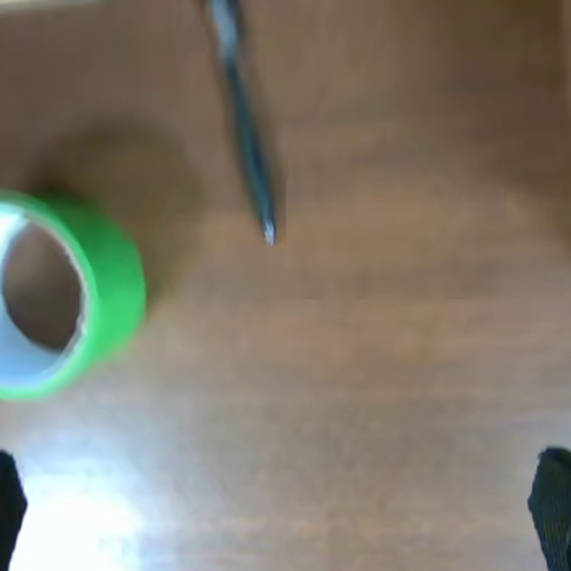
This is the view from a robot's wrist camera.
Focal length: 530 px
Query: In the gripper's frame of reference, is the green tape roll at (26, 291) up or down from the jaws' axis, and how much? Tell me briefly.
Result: Move 4.9 cm down.
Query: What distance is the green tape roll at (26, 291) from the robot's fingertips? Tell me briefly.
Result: Approximately 22.8 cm.
